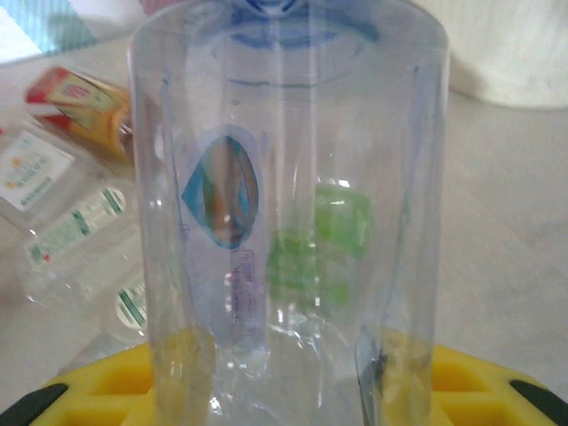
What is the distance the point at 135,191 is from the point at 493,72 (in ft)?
0.953

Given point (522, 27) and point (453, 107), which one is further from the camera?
point (453, 107)

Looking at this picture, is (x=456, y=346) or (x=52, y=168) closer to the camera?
(x=456, y=346)

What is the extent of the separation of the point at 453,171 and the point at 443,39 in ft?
0.363

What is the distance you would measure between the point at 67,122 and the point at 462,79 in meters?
0.357

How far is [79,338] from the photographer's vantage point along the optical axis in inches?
10.71

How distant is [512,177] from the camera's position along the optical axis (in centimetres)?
26.0

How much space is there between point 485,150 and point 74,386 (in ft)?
1.000

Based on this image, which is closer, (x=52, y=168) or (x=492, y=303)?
(x=492, y=303)

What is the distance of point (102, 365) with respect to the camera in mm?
69

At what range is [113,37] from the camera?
486mm

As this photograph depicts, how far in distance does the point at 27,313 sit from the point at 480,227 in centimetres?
36.9

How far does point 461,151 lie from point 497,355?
0.509 ft

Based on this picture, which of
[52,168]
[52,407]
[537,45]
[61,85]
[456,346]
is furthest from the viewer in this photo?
[61,85]

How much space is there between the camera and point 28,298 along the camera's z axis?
0.301m

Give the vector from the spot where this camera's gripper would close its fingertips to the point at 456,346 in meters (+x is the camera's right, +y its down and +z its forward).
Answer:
(0.108, 0.047, 0.121)

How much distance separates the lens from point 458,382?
2.63 inches

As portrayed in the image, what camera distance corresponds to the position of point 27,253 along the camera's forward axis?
0.246 m

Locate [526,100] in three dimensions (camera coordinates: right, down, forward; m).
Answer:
(0.199, -0.092, 0.279)

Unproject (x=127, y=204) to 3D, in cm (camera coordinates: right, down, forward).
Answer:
(-11.0, -0.7, 25.2)

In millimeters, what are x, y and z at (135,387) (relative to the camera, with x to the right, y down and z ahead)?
(-29, 35, 70)

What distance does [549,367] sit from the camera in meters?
0.199

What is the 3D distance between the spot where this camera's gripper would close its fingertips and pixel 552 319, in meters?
0.204

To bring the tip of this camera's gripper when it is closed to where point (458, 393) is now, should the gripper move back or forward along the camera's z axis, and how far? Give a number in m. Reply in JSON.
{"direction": "back", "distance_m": 0.034}

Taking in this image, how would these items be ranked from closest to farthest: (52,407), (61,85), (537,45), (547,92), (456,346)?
1. (52,407)
2. (456,346)
3. (537,45)
4. (547,92)
5. (61,85)

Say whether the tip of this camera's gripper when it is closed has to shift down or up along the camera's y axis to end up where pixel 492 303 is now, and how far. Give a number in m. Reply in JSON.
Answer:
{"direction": "down", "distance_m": 0.022}

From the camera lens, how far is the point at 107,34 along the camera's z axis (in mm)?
486
